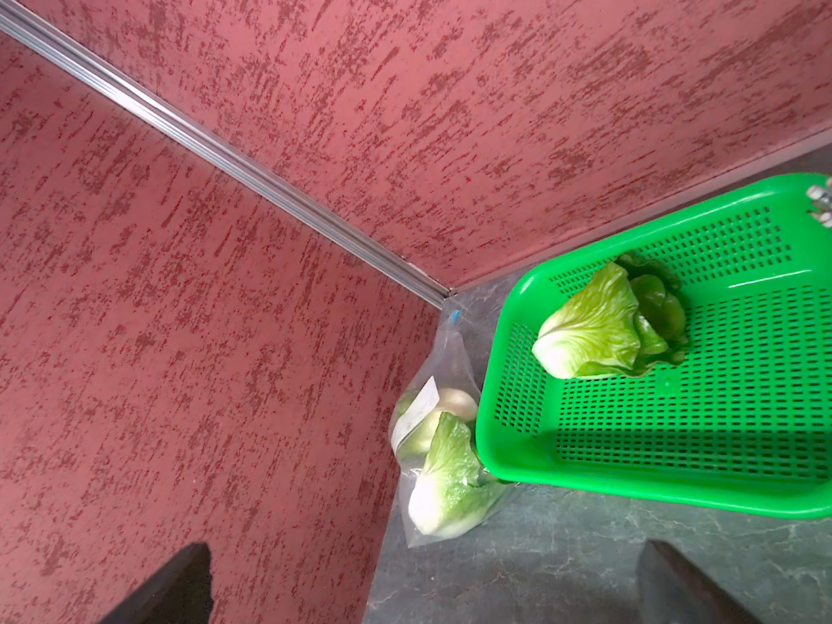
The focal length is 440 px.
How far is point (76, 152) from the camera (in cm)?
67.0
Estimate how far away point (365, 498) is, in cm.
83.3
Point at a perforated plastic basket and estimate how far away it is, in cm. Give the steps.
Position in the image: (768, 429)
Opposite edges: (653, 221), (704, 506)
Apparent size = √((704 - 653)² + (506 - 221)²) = 290 px
Real size ≈ 26.7 cm
Depth = focal length × real size / apparent size = 440 × 26.7 / 290 = 40.5 cm
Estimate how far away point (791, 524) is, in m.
0.36
